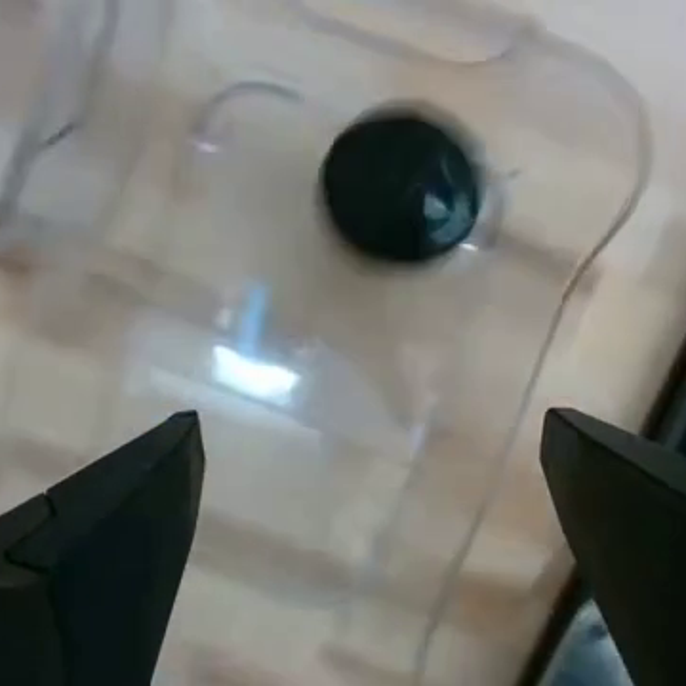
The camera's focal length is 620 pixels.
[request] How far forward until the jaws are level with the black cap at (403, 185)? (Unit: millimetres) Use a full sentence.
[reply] Along the gripper's pointing direction, the black cap at (403, 185) lies ahead of the fingertips by 76 millimeters.
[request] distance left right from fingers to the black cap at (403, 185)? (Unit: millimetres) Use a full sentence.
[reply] Seen from the wrist camera, the black cap at (403, 185) is offset from the fingertips by 9 millimeters right.
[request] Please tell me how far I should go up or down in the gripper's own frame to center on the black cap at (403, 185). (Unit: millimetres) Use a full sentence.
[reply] On the wrist cam picture, the black cap at (403, 185) is away from where the fingers aim, vertically, by 36 millimeters up.
